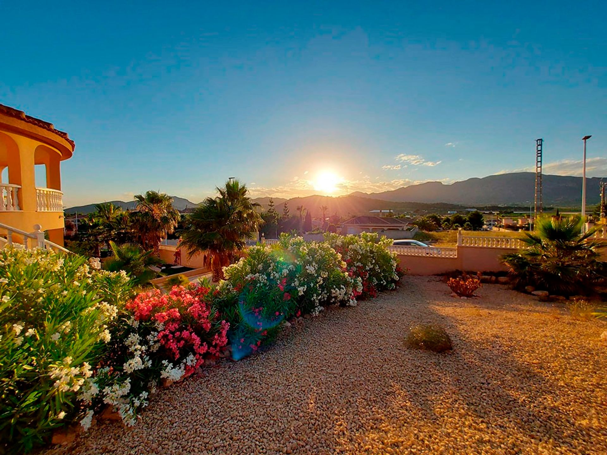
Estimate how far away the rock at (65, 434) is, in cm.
233.8
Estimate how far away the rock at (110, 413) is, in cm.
264.1
